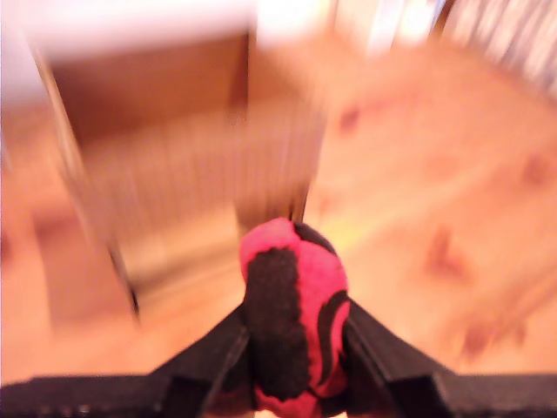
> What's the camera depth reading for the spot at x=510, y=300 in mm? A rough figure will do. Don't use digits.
Three hundred seventy-nine millimetres
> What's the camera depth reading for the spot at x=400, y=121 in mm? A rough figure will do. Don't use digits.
Five hundred forty-eight millimetres
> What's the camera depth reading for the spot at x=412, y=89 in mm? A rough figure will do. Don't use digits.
Six hundred two millimetres
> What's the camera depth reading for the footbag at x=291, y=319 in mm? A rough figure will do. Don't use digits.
Eighty-nine millimetres
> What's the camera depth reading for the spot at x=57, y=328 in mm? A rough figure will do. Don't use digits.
Three hundred forty millimetres
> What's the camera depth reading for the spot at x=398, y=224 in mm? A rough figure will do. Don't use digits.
Four hundred thirty millimetres
